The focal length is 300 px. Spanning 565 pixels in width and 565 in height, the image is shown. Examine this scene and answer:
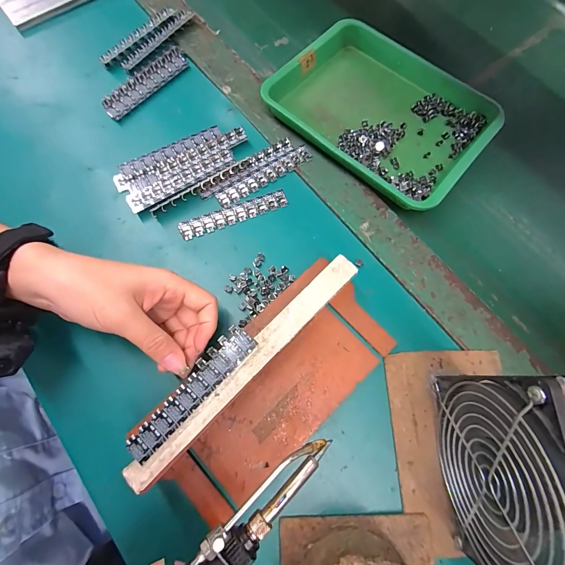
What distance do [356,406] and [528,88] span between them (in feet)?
1.420

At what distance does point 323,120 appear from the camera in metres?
0.334

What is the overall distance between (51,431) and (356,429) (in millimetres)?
262

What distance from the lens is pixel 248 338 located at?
22.7 centimetres

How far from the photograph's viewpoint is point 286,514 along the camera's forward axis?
9.06 inches

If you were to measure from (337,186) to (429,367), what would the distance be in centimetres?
19.1

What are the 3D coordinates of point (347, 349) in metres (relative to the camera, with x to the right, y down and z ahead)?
(0.056, 0.057, 0.260)

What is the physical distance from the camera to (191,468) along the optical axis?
23.1cm

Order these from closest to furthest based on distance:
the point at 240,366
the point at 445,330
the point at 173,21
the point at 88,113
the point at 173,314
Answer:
the point at 240,366
the point at 173,314
the point at 445,330
the point at 88,113
the point at 173,21

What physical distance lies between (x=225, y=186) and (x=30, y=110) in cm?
23.5

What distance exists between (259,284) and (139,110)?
242mm

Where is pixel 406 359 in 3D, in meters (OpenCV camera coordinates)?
(0.107, 0.066, 0.262)

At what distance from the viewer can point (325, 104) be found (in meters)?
0.341

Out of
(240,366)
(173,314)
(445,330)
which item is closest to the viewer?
(240,366)

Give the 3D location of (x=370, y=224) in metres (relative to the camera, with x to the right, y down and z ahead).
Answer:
(0.087, -0.057, 0.299)

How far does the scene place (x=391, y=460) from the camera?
24.1 cm

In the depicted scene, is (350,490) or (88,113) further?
(88,113)

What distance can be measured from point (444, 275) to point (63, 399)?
0.350 meters

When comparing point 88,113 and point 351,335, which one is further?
point 88,113

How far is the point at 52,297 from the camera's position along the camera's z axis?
0.199 m

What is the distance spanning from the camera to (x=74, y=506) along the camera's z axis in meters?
0.276

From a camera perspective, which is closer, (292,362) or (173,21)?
(292,362)

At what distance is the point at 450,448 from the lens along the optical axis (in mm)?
220
